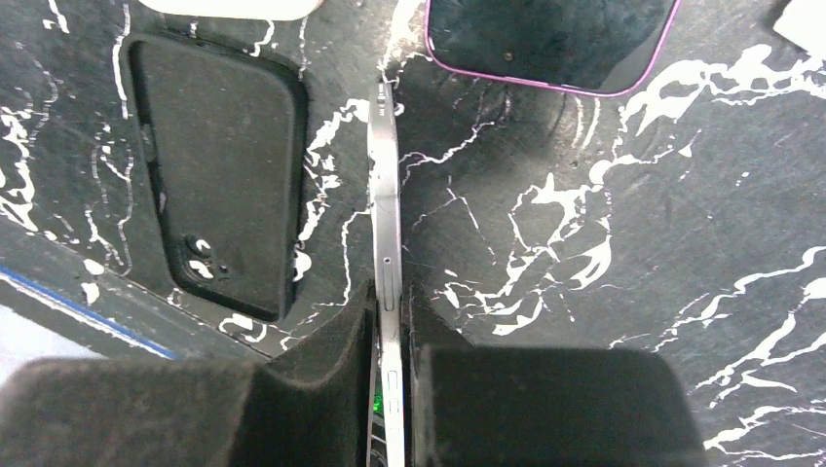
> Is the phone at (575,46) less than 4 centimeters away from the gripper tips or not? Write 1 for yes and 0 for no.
0
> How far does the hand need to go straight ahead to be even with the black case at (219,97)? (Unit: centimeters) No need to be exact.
Approx. 8 centimeters
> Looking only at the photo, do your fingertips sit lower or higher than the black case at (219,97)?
Lower
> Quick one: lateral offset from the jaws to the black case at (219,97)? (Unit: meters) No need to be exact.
Left 0.07 meters
